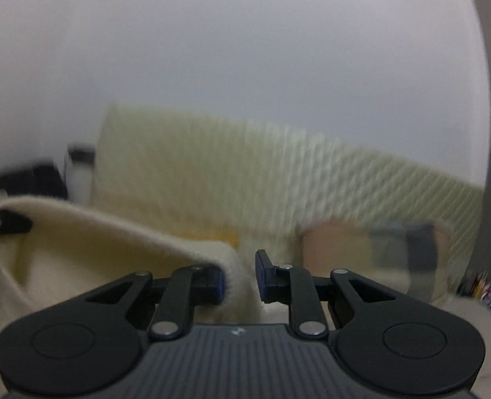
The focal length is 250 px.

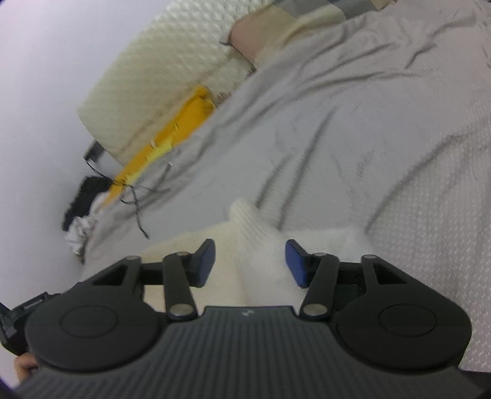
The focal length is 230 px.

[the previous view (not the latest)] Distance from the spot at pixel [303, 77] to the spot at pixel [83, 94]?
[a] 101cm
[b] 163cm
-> a
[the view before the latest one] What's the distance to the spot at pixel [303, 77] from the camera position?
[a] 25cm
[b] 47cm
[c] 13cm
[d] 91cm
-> d
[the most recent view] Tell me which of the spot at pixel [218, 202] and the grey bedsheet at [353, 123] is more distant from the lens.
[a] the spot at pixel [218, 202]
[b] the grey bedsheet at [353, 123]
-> a
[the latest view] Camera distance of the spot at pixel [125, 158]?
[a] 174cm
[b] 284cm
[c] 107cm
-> c
